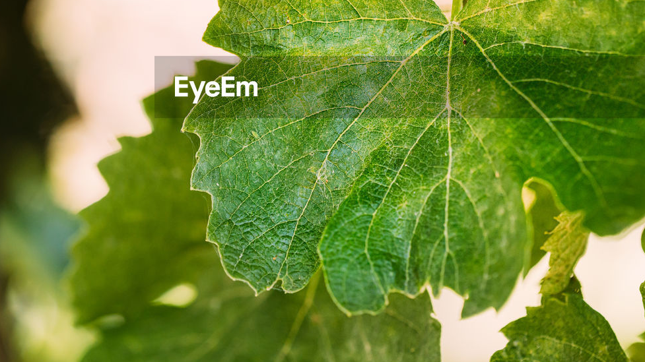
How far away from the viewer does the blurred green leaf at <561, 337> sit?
I'd estimate 228 millimetres.
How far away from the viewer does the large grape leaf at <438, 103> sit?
I'd estimate 210 millimetres.
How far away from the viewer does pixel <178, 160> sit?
I'd estimate 285 millimetres.
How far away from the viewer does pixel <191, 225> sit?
I'd estimate 295 millimetres.
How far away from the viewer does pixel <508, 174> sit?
I'd estimate 197 millimetres.
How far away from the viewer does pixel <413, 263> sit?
I'd estimate 200 millimetres.
